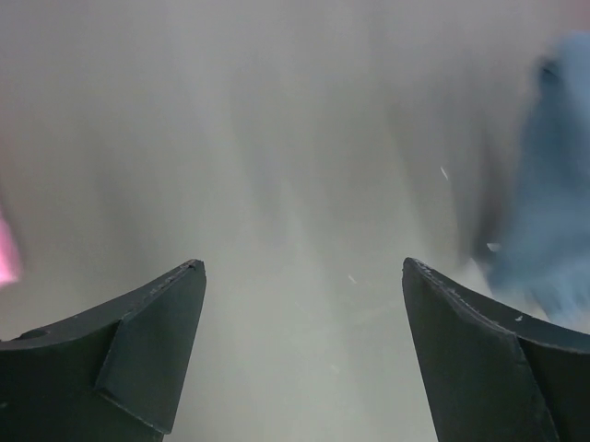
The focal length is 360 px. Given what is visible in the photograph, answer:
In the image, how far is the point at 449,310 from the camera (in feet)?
0.324

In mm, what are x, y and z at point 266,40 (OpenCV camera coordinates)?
(-31, -171, 338)

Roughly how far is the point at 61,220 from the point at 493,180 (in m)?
0.438

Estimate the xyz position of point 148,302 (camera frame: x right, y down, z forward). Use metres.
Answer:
(-0.041, 0.022, 0.097)

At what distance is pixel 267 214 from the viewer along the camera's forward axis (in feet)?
1.126

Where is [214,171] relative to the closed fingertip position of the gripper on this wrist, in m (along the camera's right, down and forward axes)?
(-0.079, -0.065, 0.180)

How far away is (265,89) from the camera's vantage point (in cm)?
33.9

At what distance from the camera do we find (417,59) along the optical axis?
14.93 inches

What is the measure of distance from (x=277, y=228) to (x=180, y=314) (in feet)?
0.747

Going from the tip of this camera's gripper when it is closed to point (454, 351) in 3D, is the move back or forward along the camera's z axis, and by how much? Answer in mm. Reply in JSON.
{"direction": "back", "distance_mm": 52}

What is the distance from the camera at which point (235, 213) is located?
335 millimetres

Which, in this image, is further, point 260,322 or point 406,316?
point 406,316

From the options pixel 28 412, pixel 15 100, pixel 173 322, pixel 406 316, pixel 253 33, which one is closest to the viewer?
pixel 28 412

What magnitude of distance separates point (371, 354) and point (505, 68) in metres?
0.355

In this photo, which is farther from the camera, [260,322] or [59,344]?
[260,322]

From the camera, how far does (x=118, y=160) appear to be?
1.012 feet

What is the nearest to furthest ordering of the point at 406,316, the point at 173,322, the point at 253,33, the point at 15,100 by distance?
1. the point at 173,322
2. the point at 15,100
3. the point at 253,33
4. the point at 406,316

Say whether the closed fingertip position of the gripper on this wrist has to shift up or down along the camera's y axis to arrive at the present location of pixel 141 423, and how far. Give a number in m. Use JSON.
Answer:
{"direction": "down", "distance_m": 0.033}

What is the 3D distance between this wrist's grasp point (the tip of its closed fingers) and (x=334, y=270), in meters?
0.218

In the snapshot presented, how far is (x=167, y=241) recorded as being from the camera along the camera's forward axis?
12.62 inches

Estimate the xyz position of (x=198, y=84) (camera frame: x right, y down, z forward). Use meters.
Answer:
(-0.091, -0.124, 0.324)

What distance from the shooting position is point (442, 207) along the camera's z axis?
1.288 ft

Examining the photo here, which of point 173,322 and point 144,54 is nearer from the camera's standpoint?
point 173,322

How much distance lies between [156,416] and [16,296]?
27.0cm

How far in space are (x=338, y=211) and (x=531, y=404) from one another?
30.1cm

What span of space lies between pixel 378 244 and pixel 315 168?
103 millimetres

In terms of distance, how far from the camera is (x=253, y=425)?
1.131 feet
